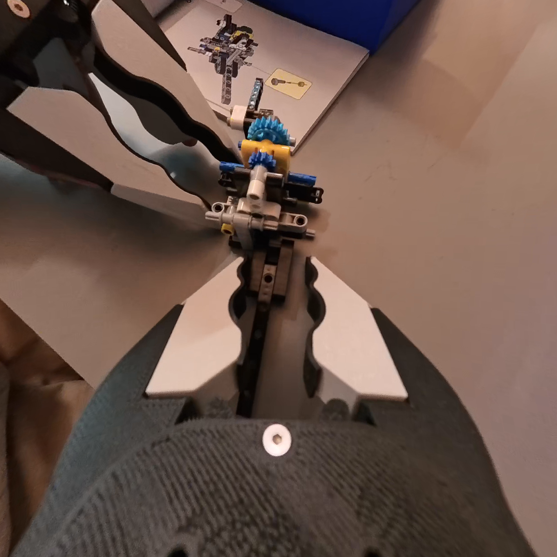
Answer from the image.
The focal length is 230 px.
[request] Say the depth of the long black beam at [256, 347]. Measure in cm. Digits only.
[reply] 13.9
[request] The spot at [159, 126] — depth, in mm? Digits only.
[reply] 161
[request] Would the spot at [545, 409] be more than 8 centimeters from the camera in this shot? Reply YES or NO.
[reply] YES.
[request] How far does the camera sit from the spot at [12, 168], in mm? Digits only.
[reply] 180
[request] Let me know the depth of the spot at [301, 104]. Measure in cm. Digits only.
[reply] 19.1
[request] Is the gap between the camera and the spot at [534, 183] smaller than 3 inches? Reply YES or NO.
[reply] NO.
